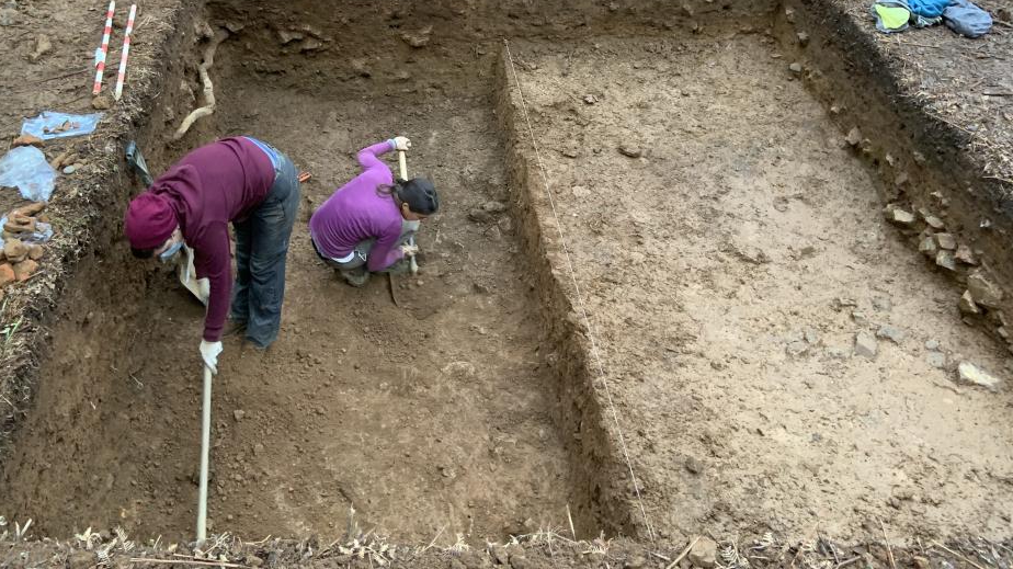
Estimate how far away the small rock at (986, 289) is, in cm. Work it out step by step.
Endpoints: (967, 277), (999, 305)
Physical span ≈ 22.7 cm
Span in pixels = √((999 − 967)² + (305 − 277)²) = 43 px
Focal length ≈ 670 px
Distance = focal length × physical span / span in pixels = 670 × 22.7 / 43 = 353.7 cm
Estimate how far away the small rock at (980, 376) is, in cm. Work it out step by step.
Endpoints: (956, 366), (995, 387)
Physical span ≈ 22.3 cm
Span in pixels = √((995 − 956)² + (387 − 366)²) = 44 px
Distance = focal length × physical span / span in pixels = 670 × 22.3 / 44 = 339.6 cm
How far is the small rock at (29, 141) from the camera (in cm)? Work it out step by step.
Endpoints: (12, 141), (43, 140)
Physical span ≈ 16.4 cm
Span in pixels = √((43 − 12)² + (141 − 140)²) = 31 px
Distance = focal length × physical span / span in pixels = 670 × 16.4 / 31 = 354.5 cm
